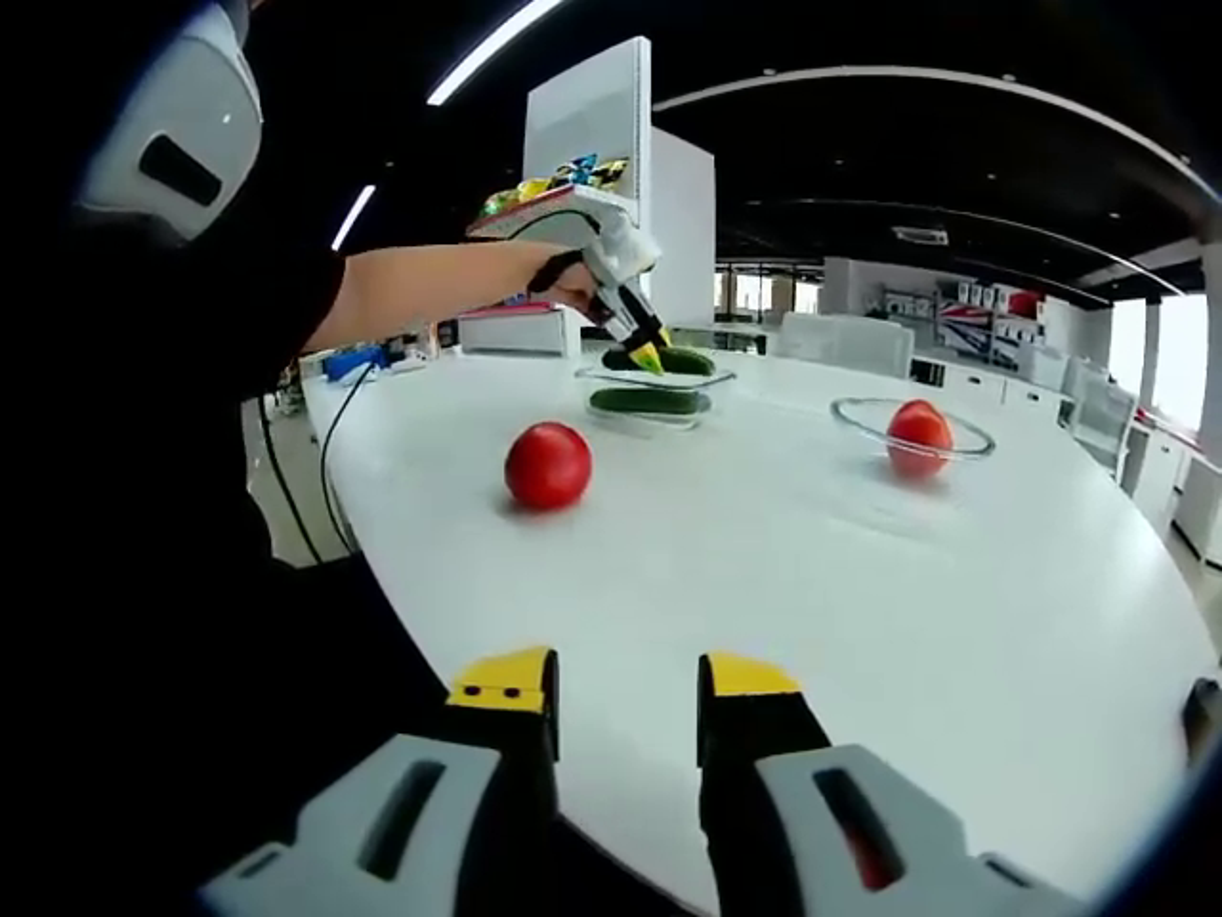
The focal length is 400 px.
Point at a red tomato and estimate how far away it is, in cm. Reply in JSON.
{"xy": [548, 467], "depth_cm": 29.6}
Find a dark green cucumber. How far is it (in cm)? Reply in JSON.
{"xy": [608, 400], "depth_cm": 53.7}
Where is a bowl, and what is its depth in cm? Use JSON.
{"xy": [867, 415], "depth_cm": 38.3}
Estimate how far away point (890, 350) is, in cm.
102.7
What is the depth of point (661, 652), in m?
0.18
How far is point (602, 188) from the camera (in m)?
1.18
